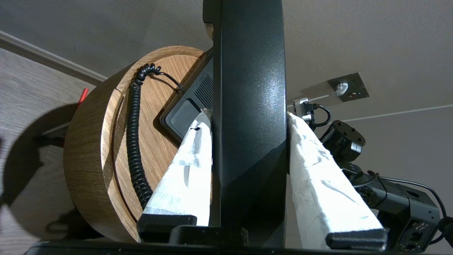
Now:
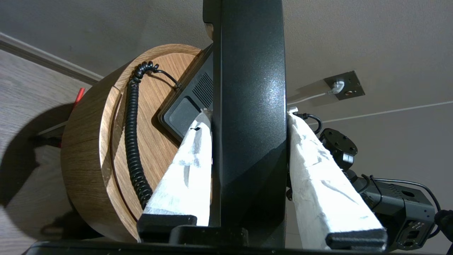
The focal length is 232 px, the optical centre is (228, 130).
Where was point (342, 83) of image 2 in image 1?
[345, 84]
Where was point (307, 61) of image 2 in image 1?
[310, 63]
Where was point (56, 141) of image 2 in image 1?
[59, 141]
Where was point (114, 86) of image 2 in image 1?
[116, 89]
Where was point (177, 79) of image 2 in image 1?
[179, 81]
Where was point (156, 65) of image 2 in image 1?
[158, 67]
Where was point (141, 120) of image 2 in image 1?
[143, 123]
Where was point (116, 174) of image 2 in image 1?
[118, 177]
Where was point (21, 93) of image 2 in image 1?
[26, 93]
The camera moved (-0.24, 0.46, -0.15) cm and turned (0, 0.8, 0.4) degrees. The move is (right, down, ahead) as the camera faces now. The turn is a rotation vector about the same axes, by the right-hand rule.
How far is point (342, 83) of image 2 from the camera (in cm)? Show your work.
In image 1: (345, 84)
Lens distortion: small
With the camera's turn undone = (345, 84) rotated by (0, -0.8, -0.4) degrees = (341, 84)
Disparity in x = 341 − 342 = -1 px, too small to triangulate
Estimated depth ≈ 78.5 cm
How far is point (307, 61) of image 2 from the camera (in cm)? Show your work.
In image 1: (310, 63)
Lens distortion: small
With the camera's turn undone = (310, 63) rotated by (0, -0.8, -0.4) degrees = (306, 63)
Disparity in y = 63 − 61 = 2 px, too small to triangulate
Estimated depth ≈ 67.7 cm
